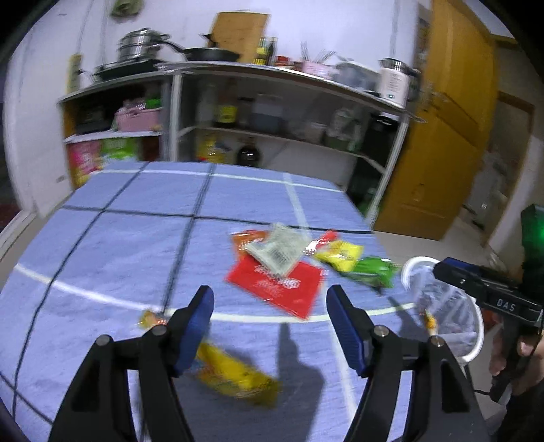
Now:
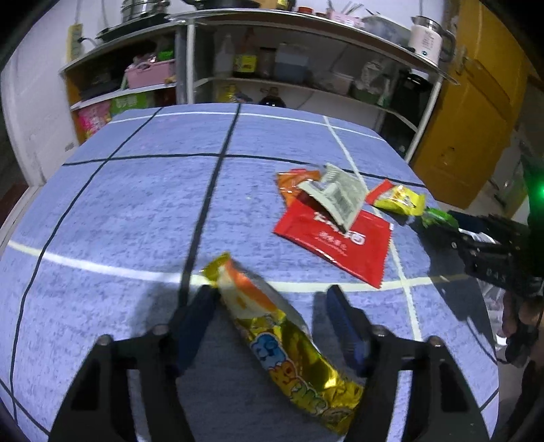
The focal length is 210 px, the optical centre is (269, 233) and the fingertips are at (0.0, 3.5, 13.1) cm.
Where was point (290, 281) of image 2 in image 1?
[235, 314]
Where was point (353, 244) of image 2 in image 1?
[287, 288]
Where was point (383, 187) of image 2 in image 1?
[325, 239]
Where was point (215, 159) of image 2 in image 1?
[187, 220]
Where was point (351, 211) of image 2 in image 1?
[287, 262]
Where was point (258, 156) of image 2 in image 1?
[221, 218]
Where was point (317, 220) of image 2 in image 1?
[257, 272]
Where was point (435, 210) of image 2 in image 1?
[369, 259]
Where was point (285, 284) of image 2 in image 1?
[232, 316]
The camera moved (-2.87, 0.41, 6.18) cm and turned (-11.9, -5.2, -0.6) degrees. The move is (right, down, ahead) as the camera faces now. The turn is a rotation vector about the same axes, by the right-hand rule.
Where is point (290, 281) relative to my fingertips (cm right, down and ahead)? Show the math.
Same point in image 1: (235, 314)
Lens distortion: too large to triangulate
Estimated depth ≈ 13.4 cm
Right of the camera = (x - centre x) × depth / focal length = (290 - 269) × 13.4 / 210 = 1.3 cm
Down from the camera = (y - centre y) × depth / focal length = (281 - 233) × 13.4 / 210 = 3.1 cm
Offset = (right, down, depth) - fingertips = (1.3, 3.1, 13.4) - (0.0, 3.5, 13.1) = (1.3, -0.4, 0.3) cm
Between the fingers? yes
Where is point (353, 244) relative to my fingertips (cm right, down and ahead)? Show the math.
Same point in image 1: (287, 288)
Lens distortion: too large to triangulate
Estimated depth ≈ 15.7 cm
Right of the camera ≈ 6.7 cm
Down from the camera ≈ 0.9 cm
Offset = (right, down, depth) - fingertips = (6.7, 0.9, 15.7) - (0.0, 3.5, 13.1) = (6.7, -2.6, 2.6) cm
Between the fingers? no
